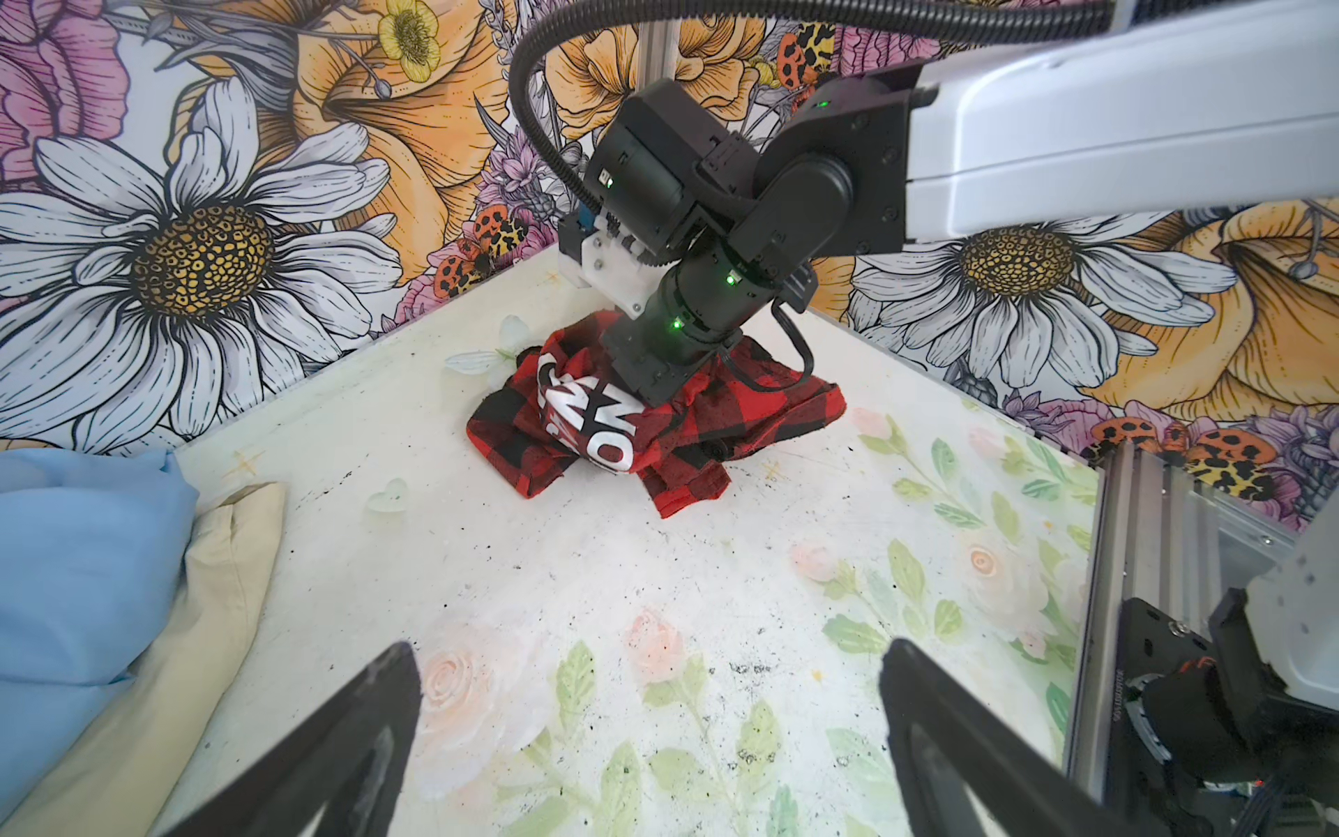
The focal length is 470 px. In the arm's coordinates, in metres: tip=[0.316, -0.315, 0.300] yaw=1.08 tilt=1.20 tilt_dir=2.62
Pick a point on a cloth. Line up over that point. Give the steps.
Cloth: pixel (579, 443)
Where the gripper would land: (611, 804)
Offset right in the image ≈ -0.038 m
Offset up in the image ≈ 0.203 m
Image right, in the arm's axes = (cos(yaw), sin(yaw)) = (cos(1.08), sin(1.08)) = (0.471, 0.882)
Image up, in the arm's axes = (-sin(yaw), cos(yaw)) = (-0.882, 0.471)
Move = offset right * image right + offset up * image up = -0.038 * (0.471, 0.882) + 0.203 * (-0.882, 0.471) = (-0.197, 0.062) m
New position = tip + move = (0.316, -0.315) + (-0.197, 0.062) = (0.119, -0.253) m
Length of the move = sqrt((-0.197)^2 + 0.062^2) = 0.207 m
Lined up before moving (within 0.02 m)? 0.207 >= 0.02, so no
